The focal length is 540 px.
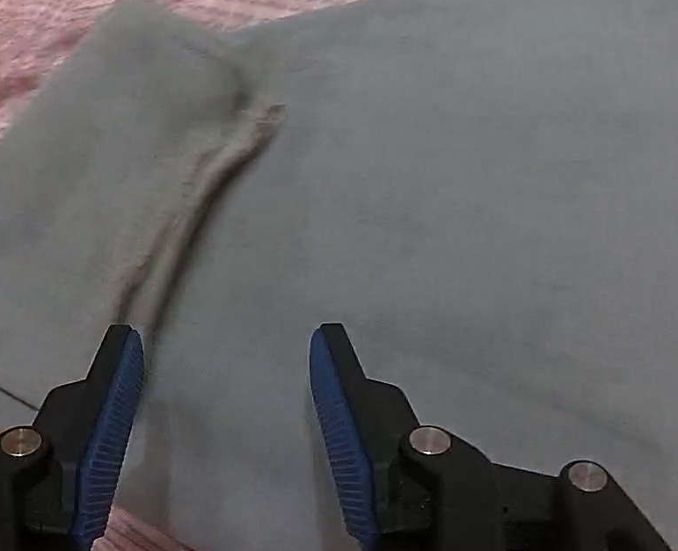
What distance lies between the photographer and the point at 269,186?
0.519 feet

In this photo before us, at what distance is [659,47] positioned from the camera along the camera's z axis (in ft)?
0.485

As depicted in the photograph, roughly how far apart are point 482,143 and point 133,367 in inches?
4.32

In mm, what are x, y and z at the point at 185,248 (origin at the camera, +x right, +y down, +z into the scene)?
(-45, -8, 154)

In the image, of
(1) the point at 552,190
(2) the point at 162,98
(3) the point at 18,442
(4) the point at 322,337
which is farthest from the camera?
(2) the point at 162,98

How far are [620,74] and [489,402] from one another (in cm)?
10.8

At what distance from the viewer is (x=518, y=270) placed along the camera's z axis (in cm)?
13.4

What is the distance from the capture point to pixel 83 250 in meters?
0.153

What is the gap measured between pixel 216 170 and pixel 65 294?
0.061m

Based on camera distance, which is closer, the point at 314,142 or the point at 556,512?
the point at 556,512

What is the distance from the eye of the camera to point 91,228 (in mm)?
155

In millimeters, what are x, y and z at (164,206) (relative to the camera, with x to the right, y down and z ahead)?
(-52, -20, 155)

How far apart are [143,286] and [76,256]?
0.088ft

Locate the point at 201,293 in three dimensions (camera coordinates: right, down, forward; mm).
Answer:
(-38, 5, 150)

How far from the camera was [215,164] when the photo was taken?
0.522 feet

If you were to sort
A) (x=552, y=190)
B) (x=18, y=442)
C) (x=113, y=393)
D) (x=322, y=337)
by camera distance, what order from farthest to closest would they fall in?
(x=552, y=190) → (x=322, y=337) → (x=113, y=393) → (x=18, y=442)

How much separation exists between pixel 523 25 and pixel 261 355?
5.24 inches

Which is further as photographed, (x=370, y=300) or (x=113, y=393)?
(x=370, y=300)

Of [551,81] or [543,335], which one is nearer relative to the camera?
[543,335]

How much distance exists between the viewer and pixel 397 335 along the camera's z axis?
5.35 inches

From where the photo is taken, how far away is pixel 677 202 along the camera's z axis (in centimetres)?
12.8

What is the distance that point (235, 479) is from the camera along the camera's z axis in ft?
0.426

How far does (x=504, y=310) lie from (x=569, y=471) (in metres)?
0.056
